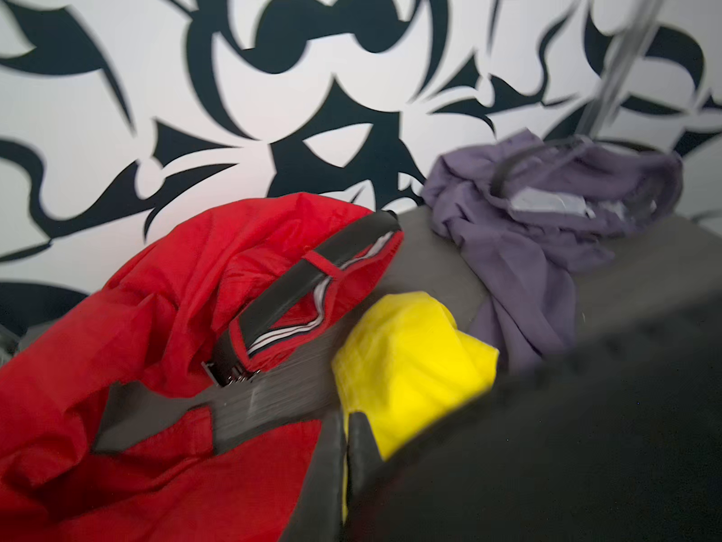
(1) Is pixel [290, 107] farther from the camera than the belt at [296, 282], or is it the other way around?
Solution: Pixel [290, 107]
